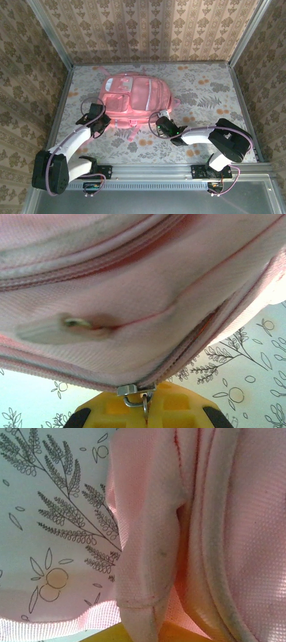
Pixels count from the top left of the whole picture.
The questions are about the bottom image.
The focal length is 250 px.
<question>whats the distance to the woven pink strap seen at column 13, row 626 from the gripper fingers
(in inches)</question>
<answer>About 2.7 inches.</answer>
